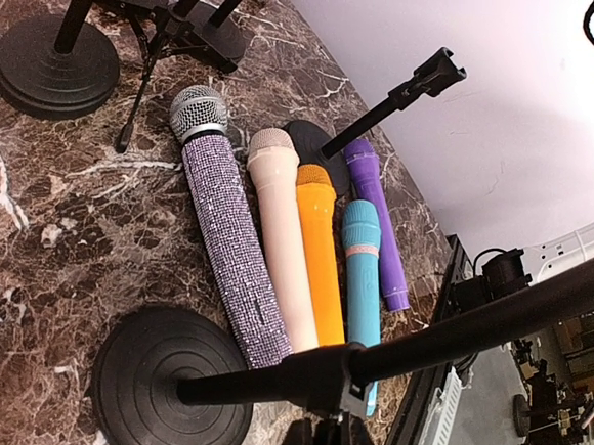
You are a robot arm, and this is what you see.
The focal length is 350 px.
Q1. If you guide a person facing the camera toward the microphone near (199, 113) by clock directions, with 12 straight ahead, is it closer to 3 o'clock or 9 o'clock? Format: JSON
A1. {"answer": "3 o'clock"}

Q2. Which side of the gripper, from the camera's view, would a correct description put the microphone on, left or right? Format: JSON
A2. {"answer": "left"}

